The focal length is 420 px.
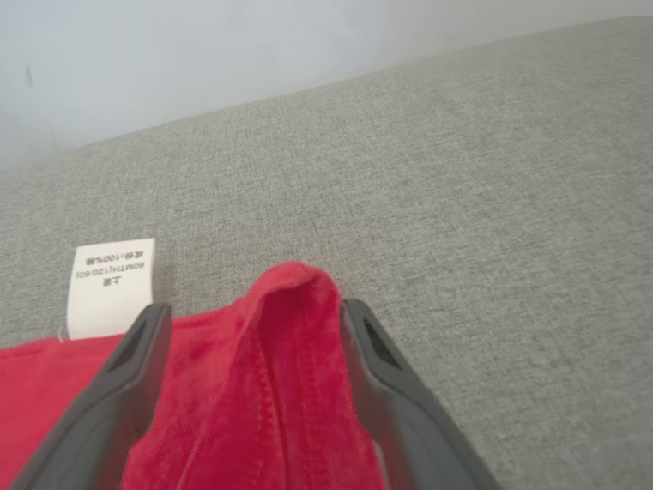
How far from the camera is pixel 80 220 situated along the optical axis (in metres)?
0.179

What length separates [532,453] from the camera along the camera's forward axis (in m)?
0.099

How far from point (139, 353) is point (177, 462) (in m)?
0.044

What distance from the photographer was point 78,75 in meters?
0.342

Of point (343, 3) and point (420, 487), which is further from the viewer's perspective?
point (343, 3)

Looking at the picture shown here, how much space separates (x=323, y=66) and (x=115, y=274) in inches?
12.10

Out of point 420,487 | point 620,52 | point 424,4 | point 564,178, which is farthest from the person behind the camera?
point 424,4

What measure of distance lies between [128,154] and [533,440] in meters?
0.221

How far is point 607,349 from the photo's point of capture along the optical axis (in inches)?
4.58

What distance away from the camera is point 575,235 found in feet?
0.478

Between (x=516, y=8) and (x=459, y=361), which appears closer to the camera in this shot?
(x=459, y=361)

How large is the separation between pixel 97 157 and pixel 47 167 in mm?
33

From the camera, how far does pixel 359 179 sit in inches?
6.95

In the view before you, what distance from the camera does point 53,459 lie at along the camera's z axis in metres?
0.057

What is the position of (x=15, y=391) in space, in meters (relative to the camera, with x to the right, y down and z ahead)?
(-0.101, 0.047, 0.119)

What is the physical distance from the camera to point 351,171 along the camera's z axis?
0.182 m

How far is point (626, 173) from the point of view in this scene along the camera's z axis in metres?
0.166

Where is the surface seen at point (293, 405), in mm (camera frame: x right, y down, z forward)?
(-9, 44, 111)

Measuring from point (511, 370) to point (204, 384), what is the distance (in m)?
0.086

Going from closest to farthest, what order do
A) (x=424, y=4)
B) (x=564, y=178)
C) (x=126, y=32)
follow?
(x=564, y=178)
(x=126, y=32)
(x=424, y=4)

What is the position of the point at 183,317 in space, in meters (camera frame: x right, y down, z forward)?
(-0.048, 0.024, 0.133)

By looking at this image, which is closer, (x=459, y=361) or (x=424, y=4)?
(x=459, y=361)
